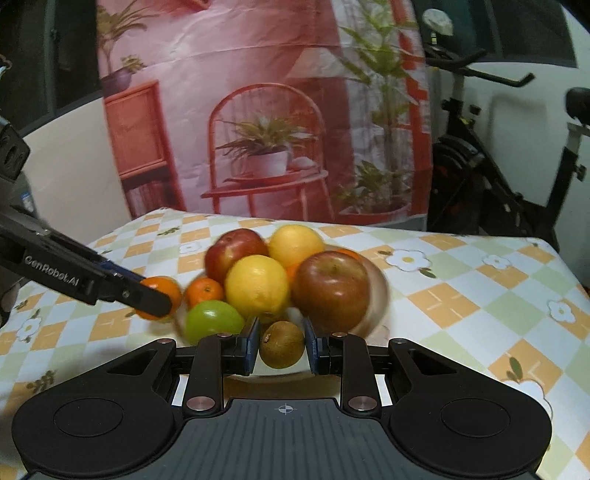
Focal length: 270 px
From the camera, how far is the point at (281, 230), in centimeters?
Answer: ~28.4 centimeters.
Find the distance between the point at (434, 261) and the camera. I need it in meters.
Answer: ~0.294 meters.
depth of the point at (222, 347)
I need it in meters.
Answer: ~0.095 meters.
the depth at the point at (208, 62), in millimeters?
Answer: ~705 millimeters.
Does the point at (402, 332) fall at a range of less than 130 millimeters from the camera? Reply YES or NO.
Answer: NO.
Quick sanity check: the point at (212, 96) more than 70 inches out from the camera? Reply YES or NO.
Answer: NO.
